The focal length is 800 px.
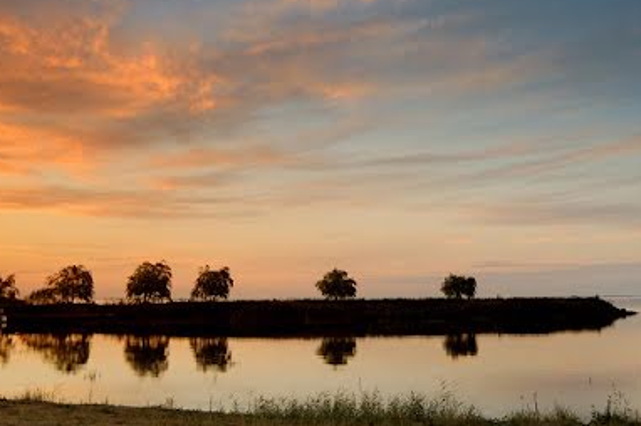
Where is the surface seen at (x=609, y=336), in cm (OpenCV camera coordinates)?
(2861, 1203, 7991)

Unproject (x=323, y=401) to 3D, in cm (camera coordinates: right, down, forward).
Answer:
(12, 555, 2484)

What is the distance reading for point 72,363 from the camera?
52.4 metres

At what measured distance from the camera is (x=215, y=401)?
32.5 meters

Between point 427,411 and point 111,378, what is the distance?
24.7m

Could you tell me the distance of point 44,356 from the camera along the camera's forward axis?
57.0 meters

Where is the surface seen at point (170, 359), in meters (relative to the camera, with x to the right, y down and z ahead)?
(-9.83, 9.53, 55.10)

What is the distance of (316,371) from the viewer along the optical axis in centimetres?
4756

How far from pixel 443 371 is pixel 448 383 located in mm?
6517

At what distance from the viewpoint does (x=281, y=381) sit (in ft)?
139

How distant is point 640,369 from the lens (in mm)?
45541

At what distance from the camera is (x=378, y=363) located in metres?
53.5

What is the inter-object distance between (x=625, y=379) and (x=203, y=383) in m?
20.7

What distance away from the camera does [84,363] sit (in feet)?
172

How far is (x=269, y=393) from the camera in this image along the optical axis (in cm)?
3682
